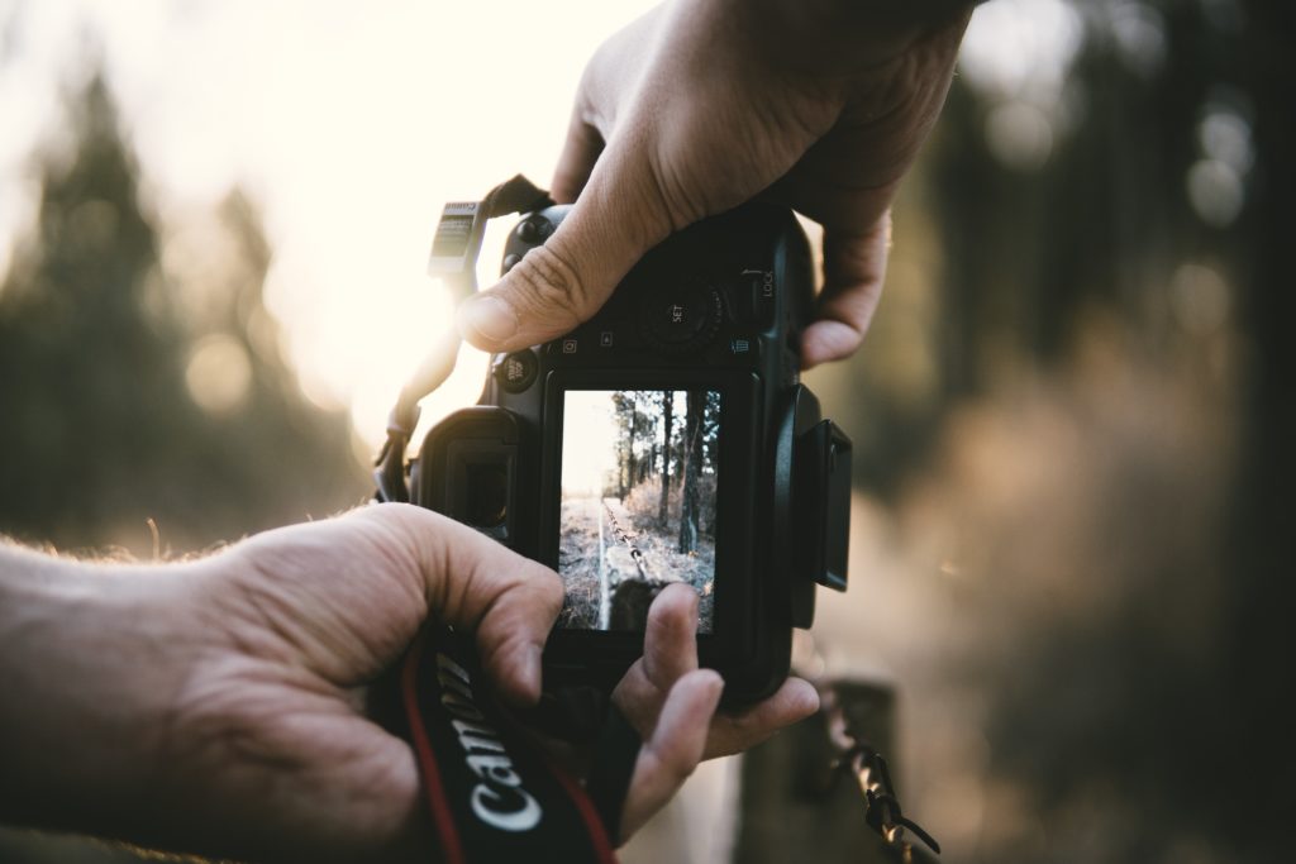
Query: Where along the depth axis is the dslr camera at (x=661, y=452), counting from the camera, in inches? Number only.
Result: 10
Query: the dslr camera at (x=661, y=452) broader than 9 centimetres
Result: yes
